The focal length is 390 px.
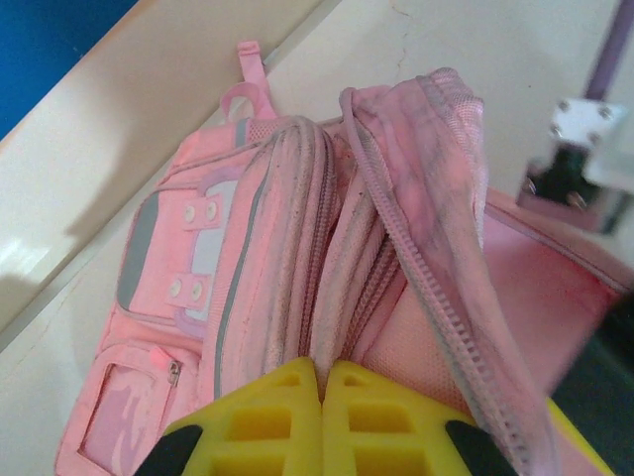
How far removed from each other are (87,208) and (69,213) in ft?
0.061

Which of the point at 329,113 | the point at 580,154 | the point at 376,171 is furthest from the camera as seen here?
the point at 329,113

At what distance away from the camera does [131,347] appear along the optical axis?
0.301 metres

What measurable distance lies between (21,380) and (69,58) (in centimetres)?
34.6

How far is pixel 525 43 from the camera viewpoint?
365mm

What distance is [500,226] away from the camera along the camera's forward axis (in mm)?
259

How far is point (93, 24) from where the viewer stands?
335mm

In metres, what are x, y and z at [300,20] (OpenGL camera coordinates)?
(-0.021, 0.266, -0.474)

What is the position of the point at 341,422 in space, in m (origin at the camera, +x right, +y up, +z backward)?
(0.004, -0.030, -0.064)

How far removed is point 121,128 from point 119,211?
0.105 m

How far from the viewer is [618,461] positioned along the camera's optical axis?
0.142 metres

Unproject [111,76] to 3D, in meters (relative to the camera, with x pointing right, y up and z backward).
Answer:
(-0.199, 0.155, -0.372)

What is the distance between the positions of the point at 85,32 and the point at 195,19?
0.105 m

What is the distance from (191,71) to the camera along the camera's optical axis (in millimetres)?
425

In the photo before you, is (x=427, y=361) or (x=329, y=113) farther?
(x=329, y=113)

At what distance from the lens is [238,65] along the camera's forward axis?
460 millimetres

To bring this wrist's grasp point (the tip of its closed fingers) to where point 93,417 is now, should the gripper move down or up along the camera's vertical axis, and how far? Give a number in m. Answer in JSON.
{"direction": "down", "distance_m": 0.110}

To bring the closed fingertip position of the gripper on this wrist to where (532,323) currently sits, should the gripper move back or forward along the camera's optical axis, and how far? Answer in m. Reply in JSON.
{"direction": "forward", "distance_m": 0.141}

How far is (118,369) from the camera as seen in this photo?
0.313 metres

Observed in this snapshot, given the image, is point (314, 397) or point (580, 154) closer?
point (314, 397)

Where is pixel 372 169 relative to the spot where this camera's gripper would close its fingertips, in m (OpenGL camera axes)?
(0.012, 0.052, -0.002)

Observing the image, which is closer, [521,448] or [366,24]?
[521,448]

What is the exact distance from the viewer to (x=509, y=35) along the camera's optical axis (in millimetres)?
372

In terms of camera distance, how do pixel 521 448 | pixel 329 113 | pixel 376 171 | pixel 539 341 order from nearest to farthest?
pixel 521 448
pixel 376 171
pixel 539 341
pixel 329 113

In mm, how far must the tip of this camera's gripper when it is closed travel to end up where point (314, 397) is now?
22

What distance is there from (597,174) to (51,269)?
1.746 feet

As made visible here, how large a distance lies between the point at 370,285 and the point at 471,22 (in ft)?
1.304
